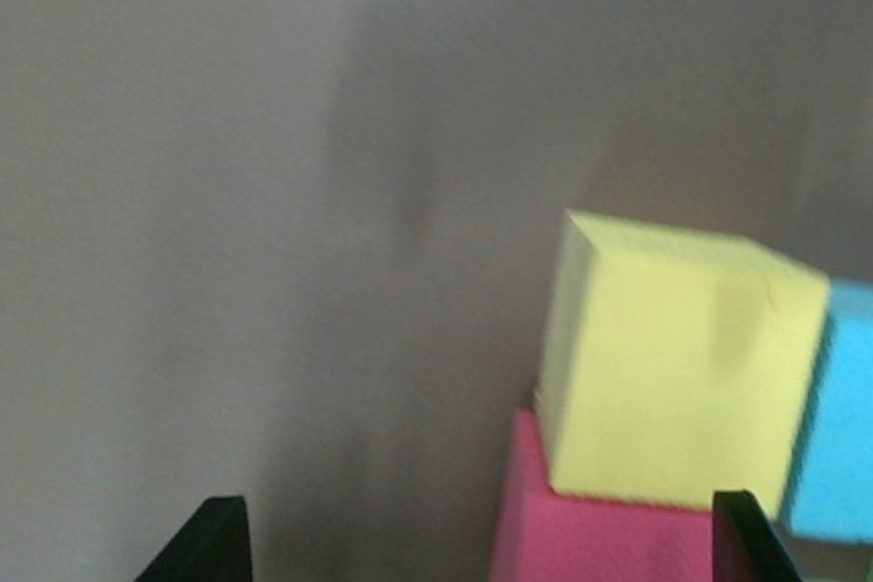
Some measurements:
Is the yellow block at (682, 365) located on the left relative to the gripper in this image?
no
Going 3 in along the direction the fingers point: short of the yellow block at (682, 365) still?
no
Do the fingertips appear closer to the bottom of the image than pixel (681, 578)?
no
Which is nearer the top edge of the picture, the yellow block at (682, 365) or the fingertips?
the yellow block at (682, 365)
